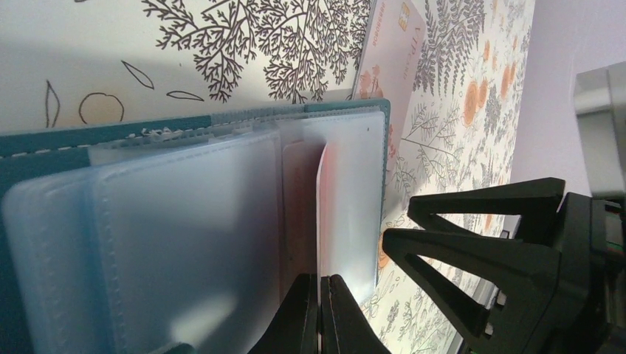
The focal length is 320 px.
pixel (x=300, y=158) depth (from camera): 12 cm
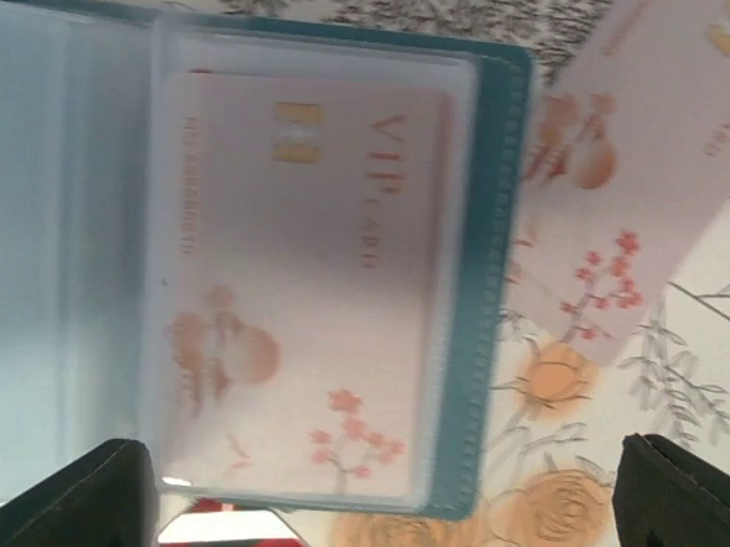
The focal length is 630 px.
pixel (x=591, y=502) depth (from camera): 17 cm
